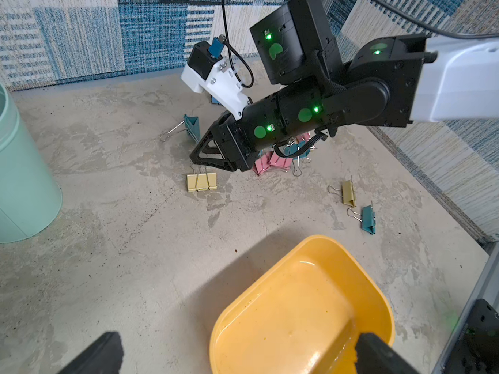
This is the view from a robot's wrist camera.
Q1. If the gripper moves right in the camera's view, relative to the yellow clip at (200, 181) is it heading toward it or away from it?
A1. Away from it.

Q2. Which side of the yellow clip do I put my fingers on to slide it closer to the gripper, right or left, in the camera view?
A2. Left.

